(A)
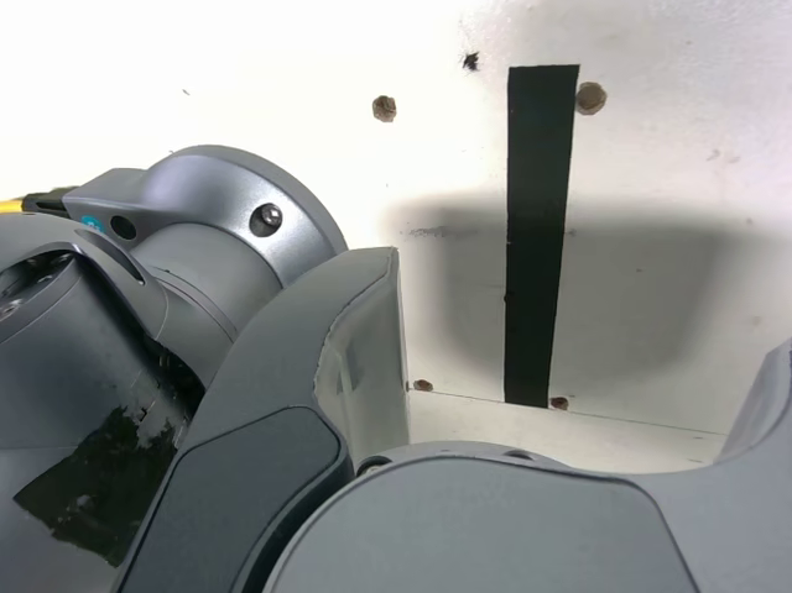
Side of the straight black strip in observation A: right.
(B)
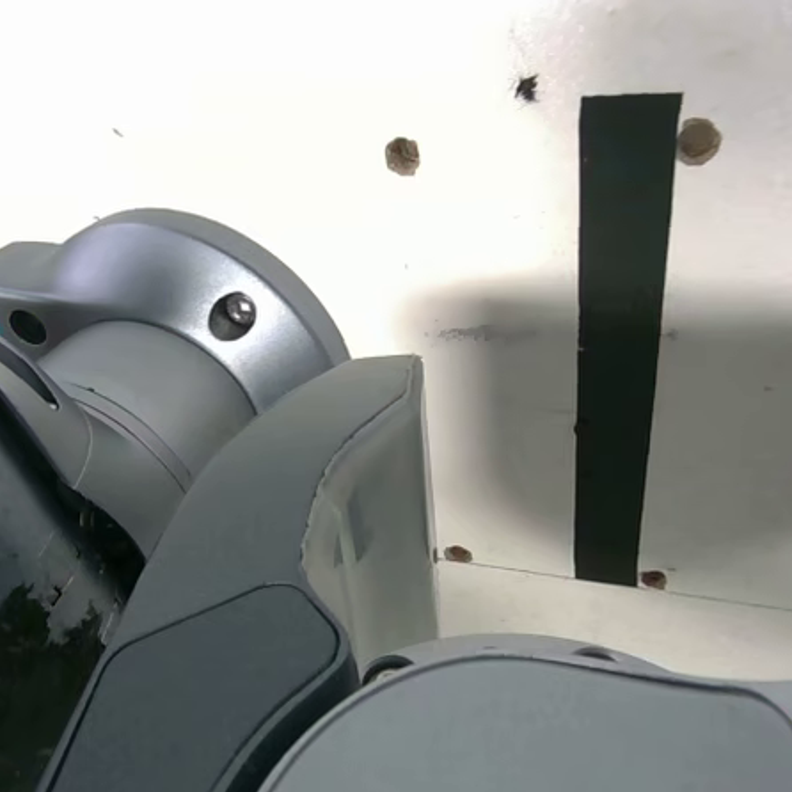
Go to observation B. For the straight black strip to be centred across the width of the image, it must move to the left.
